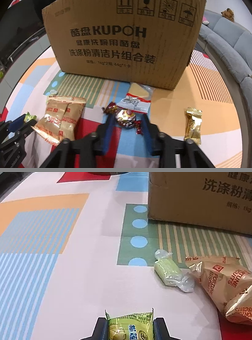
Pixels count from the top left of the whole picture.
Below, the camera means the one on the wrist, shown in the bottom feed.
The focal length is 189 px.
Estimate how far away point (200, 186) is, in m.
0.16
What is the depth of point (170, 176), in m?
0.16
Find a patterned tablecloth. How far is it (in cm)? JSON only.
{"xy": [25, 251], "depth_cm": 18.1}
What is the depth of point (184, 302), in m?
0.15
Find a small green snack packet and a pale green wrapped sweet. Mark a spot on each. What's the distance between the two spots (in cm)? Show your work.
Small green snack packet: at (129, 335), depth ≈ 11.0 cm
Pale green wrapped sweet: at (169, 273), depth ≈ 15.3 cm
Offset across the image ≈ 5.0 cm
Depth offset = 15.3 - 11.0 = 4.3 cm
Distance = √(offset across the image² + depth offset²) = √(5.0² + 4.3²) = 6.6 cm
